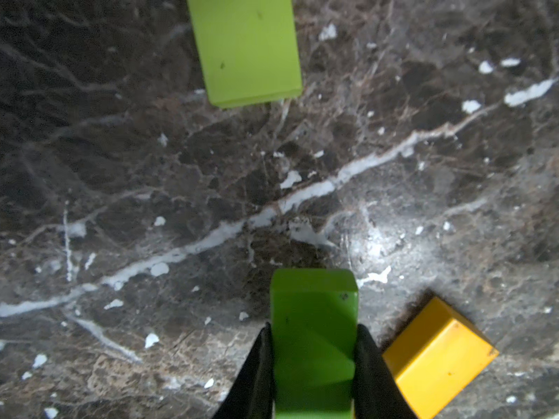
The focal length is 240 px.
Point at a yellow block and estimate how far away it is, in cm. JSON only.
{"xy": [440, 352], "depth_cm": 10.0}
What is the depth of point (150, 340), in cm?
11.1
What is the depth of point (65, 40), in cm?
8.1
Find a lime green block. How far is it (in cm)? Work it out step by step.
Pixel: (245, 31)
Edges: (199, 55), (296, 41)
Size in pixels = √((296 − 199)² + (55 − 41)²) = 98 px
Real size ≈ 2.9 cm
Distance from the camera = focal length × real size ÷ size in pixels = 240 × 2.9 ÷ 98 = 7.1 cm
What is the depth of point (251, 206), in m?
0.097
